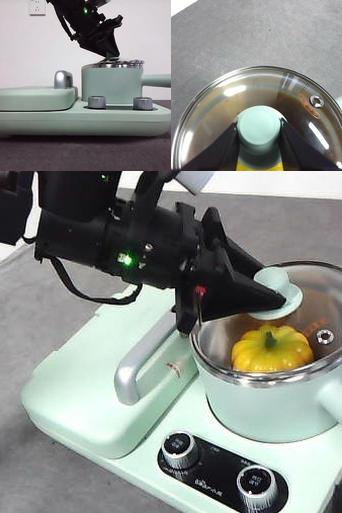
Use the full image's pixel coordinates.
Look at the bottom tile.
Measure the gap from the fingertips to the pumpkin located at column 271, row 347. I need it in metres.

Roughly 0.345 meters.

